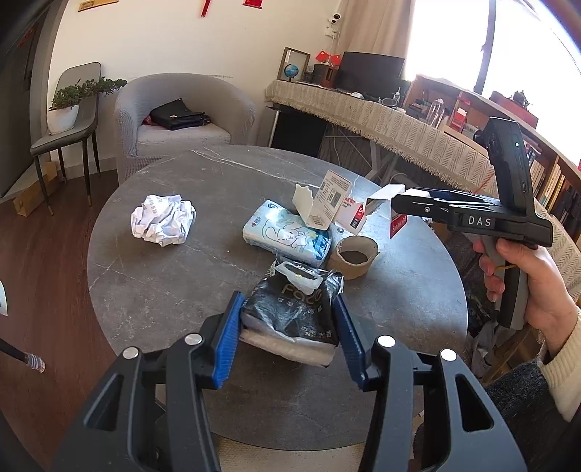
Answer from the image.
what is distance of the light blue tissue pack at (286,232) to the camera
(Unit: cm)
I'd estimate 19.4 centimetres.
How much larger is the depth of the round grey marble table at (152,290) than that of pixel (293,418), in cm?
4.1 centimetres behind.
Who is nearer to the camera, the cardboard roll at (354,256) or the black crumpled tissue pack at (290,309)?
The nearer one is the black crumpled tissue pack.
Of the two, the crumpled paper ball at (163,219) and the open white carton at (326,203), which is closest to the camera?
Closer: the crumpled paper ball
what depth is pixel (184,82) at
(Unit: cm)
The camera is 103.5 centimetres from pixel (184,82).
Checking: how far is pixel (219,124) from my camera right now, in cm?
Its depth is about 108.3 centimetres.
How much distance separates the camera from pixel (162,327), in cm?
It's roughly 12.1 centimetres from the lens.
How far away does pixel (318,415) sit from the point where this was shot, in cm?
Close to 10.2 centimetres.
